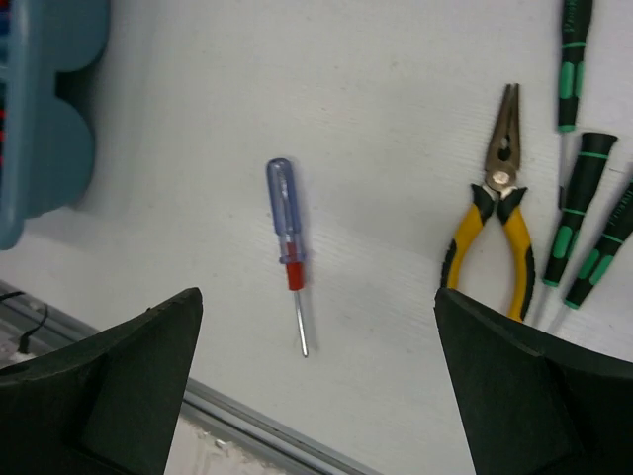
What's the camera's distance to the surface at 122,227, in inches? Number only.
15
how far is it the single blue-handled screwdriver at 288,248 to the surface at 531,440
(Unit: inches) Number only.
9
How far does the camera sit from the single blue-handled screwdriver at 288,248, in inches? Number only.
12
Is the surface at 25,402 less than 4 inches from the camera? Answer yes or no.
yes
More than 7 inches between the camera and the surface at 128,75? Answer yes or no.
yes
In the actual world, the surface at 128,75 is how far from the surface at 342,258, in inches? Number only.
10
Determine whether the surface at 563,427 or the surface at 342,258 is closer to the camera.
surface at 563,427
